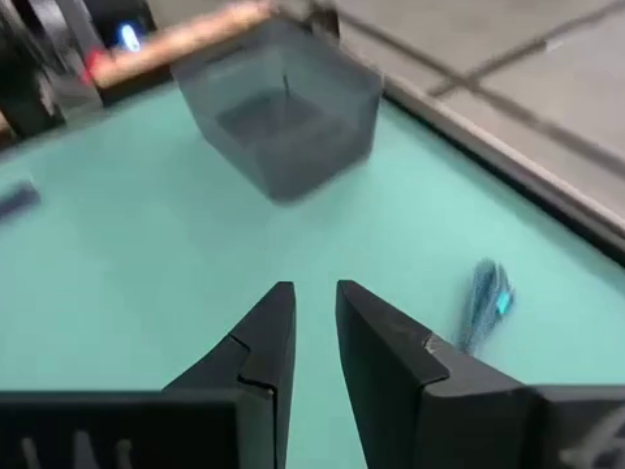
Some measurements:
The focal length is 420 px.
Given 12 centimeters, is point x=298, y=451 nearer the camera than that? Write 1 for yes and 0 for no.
0
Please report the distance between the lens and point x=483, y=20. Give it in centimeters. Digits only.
223.2
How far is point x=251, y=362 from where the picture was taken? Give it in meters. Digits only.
0.065
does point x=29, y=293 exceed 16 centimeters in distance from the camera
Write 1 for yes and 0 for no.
1
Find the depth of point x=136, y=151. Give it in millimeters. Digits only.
471
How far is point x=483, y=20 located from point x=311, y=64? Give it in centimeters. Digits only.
216.3
